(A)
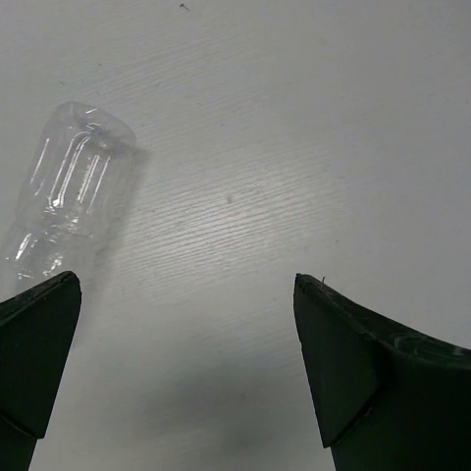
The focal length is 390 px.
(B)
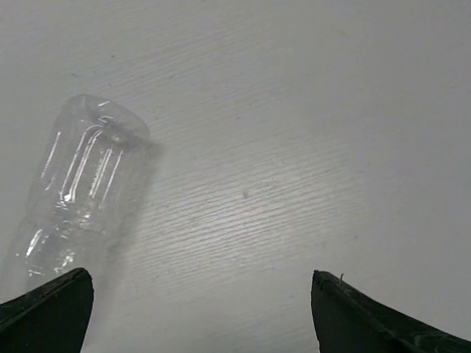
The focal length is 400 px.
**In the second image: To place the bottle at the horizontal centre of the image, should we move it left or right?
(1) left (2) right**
2

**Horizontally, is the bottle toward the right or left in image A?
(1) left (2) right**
1

